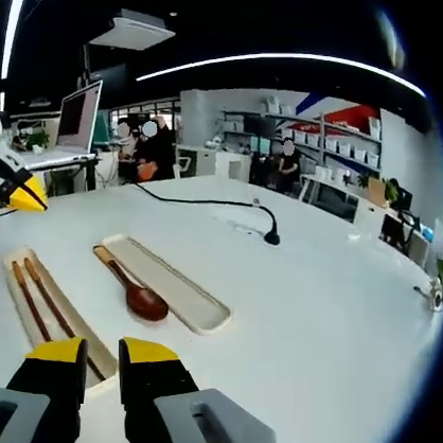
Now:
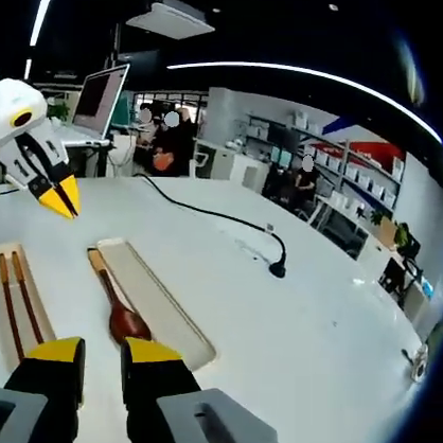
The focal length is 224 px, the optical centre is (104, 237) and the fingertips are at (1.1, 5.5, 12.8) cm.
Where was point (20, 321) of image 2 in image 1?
[43, 314]
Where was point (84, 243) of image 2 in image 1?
[89, 243]
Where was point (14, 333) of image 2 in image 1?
[39, 325]
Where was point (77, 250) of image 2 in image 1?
[84, 249]
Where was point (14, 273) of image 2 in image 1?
[29, 276]
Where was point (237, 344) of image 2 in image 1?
[249, 304]
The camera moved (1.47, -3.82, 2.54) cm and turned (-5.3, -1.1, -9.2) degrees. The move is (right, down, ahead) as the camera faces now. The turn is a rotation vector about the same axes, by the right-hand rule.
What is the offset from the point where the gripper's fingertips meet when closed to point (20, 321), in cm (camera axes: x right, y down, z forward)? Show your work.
Match in image 1: (43, 314)
Lens distortion: too large to triangulate
Depth ~ 21.4 cm
Right of the camera ~ -8.9 cm
Down from the camera ~ 8.9 cm
Offset = (right, down, depth) - fingertips = (-8.9, 8.9, 21.4) - (1.1, 5.5, 12.8) = (-10.0, 3.4, 8.6) cm
If I closed now, would that point be between the fingertips? no
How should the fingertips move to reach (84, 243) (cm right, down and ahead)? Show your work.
Match in image 1: (89, 243)
Lens distortion: small
Corrected for the turn = (89, 243) rotated by (5.3, 1.1, 9.2) degrees = (94, 220)
Parallax in y = 220 - 243 = -23 px
Pixels from centre = 220 - 237 = -17 px
Depth = (focal length * move down - pixels from centre * move ahead) / parallax = (224 * (-3.82) - (-17) * 2.54) / (-23) = (-855.68 - (-43.18)) / (-23) = -812.5 / (-23) = 35.3 cm
Right of the camera ~ -3.2 cm
Down from the camera ~ 0.8 cm
Offset = (right, down, depth) - fingertips = (-3.2, 0.8, 35.3) - (1.1, 5.5, 12.8) = (-4.3, -4.7, 22.5) cm
If I closed now, would that point be between the fingertips? no
